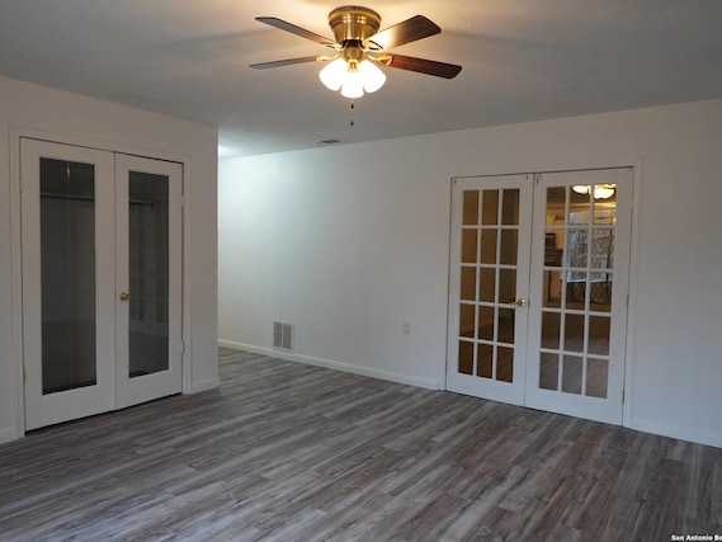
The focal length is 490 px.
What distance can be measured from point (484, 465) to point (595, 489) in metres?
0.69

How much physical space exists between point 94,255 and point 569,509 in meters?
3.90

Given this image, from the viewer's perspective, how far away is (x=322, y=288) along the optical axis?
5.85 meters

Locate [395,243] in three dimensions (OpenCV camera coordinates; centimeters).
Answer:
(37, -30, 528)

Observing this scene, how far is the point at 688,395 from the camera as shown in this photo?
372 centimetres

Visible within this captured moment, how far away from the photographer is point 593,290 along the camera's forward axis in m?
4.14

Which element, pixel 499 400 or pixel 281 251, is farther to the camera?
pixel 281 251

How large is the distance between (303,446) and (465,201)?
2.73m

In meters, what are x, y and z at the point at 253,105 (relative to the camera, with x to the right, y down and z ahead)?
(-0.88, -1.35, 4.06)

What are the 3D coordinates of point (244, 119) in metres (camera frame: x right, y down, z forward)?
(-1.06, -1.38, 4.53)

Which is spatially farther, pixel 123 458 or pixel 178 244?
pixel 178 244

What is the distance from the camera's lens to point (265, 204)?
20.8 feet

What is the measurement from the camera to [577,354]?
13.8ft

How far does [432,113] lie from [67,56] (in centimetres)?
265

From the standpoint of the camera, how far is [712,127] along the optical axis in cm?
359

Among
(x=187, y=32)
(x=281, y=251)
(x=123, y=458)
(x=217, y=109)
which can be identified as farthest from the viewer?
(x=281, y=251)

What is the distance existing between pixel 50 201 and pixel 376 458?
10.3 feet

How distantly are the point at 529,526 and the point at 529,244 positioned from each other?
98.8 inches

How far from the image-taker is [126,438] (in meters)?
3.72

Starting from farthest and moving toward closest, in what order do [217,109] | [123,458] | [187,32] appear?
[217,109] → [123,458] → [187,32]

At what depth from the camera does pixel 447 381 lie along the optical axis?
4978 mm

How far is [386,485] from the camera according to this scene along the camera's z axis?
3038 millimetres
